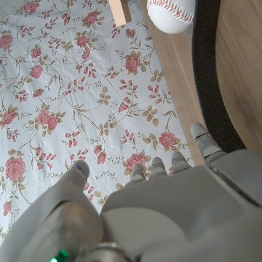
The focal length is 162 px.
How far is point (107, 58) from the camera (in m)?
0.629
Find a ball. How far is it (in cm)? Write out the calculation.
Position in the image: (172, 14)
Edge pixels: (149, 17), (194, 17)
Span in pixels = 194 - 149 = 45 px
True span ≈ 5.3 cm
Distance = focal length · true span / span in pixels = 162 · 5.3 / 45 = 19.1 cm
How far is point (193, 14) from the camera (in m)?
0.187
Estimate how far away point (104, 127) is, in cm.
56.9
